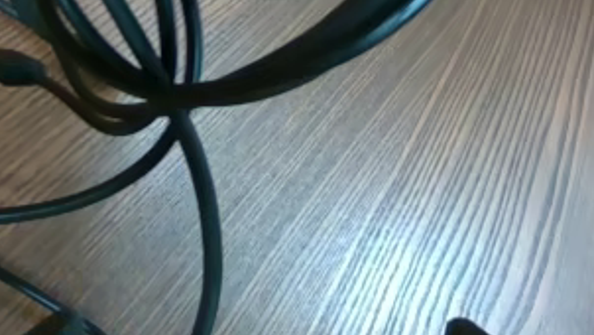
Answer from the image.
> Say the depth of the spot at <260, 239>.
That's 11 in.
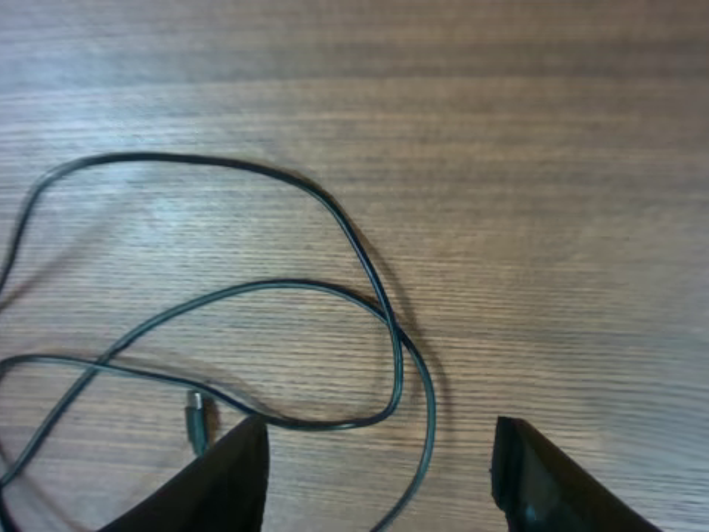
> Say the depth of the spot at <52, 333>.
That's 9 in.
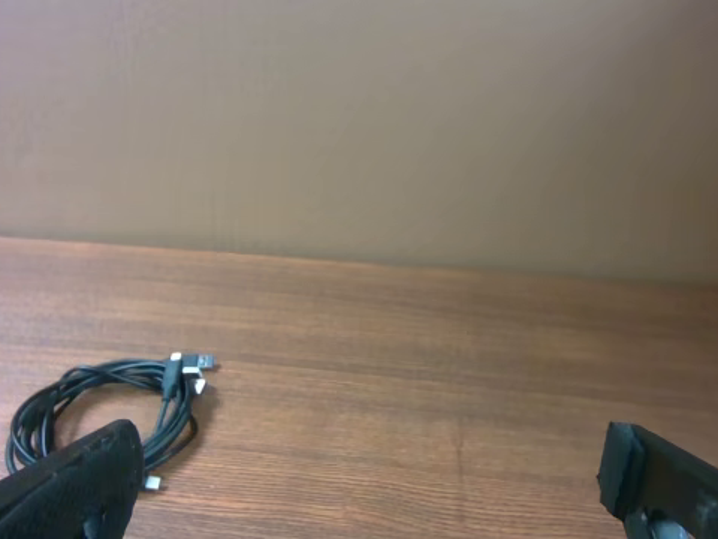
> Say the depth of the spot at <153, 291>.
That's 22 in.
